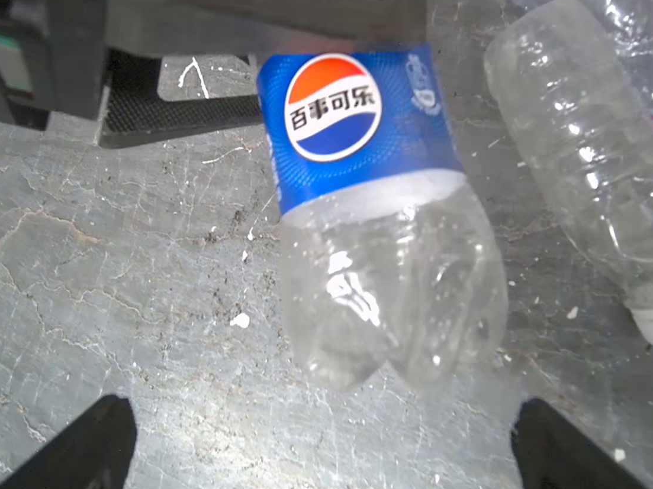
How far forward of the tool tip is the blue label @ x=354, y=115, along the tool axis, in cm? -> 3.4cm
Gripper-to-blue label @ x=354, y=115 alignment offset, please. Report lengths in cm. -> Right: 0.9cm, then up: 5.8cm
